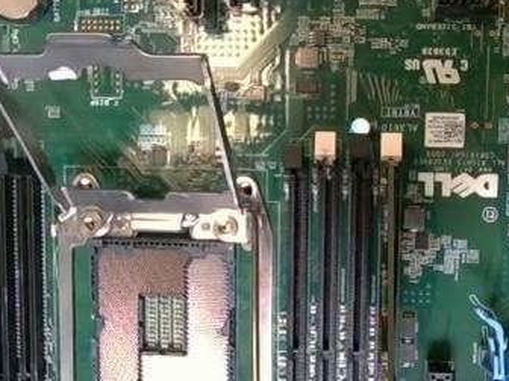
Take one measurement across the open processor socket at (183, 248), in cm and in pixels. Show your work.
Real size ~ 7.9 cm
Edge pixels: (57, 277), (269, 229)
Size in the image = sqrt((269 - 57)**2 + (277 - 229)**2) = 217 px
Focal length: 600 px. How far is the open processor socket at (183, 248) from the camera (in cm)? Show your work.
Distance from the camera = focal length * real size / size in the image = 600 * 7.9 / 217 = 21.8 cm
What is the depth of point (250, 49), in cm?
20.1
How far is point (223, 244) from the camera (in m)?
0.204
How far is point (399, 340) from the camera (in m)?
0.206
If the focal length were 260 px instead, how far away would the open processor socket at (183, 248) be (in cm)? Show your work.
Distance from the camera = focal length * real size / size in the image = 260 * 7.9 / 217 = 9.5 cm
